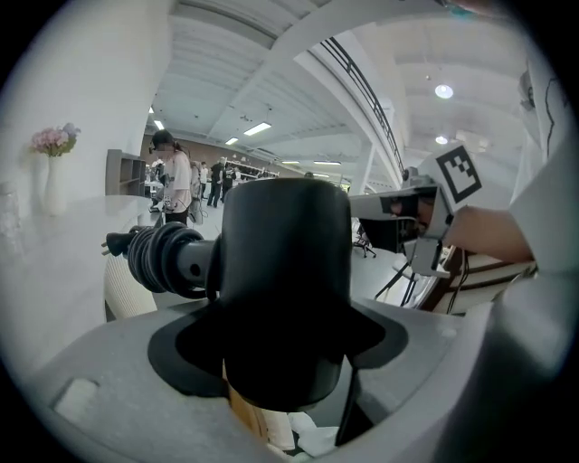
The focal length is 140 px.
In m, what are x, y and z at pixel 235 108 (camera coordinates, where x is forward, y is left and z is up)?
(2.386, 1.157, 2.766)

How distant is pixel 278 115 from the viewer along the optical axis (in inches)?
100.17

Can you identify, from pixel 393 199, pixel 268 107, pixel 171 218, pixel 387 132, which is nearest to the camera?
pixel 393 199

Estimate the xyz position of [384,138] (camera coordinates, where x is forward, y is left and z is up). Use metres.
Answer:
(2.386, -2.259, 2.110)

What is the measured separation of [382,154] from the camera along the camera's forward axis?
2723mm

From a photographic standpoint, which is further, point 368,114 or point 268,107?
point 268,107

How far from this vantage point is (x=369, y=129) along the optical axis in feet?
6.653

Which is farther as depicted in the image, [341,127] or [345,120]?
[341,127]

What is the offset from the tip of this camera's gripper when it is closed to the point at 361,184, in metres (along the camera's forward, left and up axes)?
(2.471, -1.562, 1.029)

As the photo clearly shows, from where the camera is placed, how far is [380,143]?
2.468 meters

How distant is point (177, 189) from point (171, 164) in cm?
26.2

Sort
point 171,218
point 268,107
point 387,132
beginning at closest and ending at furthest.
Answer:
point 171,218 < point 268,107 < point 387,132

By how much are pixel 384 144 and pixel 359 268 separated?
114.23 inches

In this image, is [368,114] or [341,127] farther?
[341,127]

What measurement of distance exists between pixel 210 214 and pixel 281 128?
3123mm

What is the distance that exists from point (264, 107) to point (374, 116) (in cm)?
218.9

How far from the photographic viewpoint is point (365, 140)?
7.455 feet

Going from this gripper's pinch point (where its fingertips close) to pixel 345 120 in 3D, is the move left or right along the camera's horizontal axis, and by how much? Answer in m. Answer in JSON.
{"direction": "right", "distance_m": 0.979}

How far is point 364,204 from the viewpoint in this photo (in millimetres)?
168

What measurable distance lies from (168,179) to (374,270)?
3.142 metres

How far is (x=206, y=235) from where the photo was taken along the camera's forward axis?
2447 mm

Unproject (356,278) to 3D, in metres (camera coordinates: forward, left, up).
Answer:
(1.849, -1.049, -0.715)

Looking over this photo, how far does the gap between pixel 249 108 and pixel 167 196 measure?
2674 millimetres

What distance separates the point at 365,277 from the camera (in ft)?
6.194

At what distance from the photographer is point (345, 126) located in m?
2.323

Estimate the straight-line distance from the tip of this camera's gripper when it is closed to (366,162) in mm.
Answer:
3232
